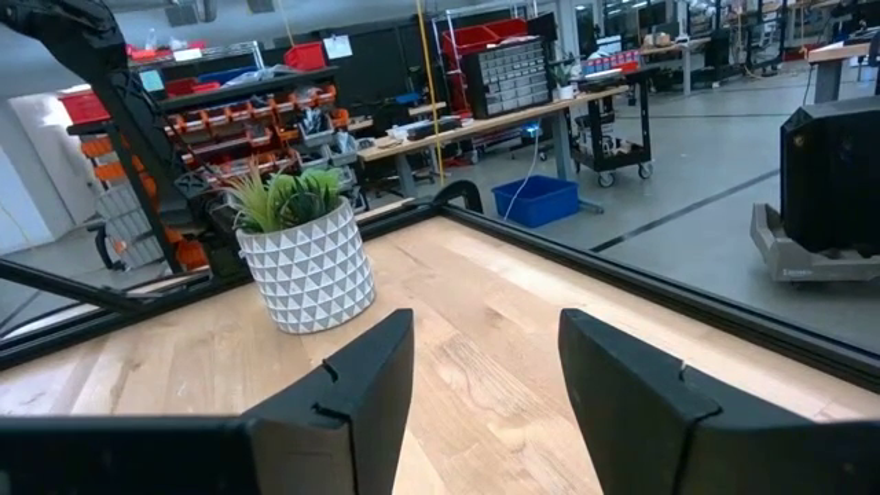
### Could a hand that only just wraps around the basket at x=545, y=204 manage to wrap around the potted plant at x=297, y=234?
Yes

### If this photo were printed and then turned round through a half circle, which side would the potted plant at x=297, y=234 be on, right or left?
Right

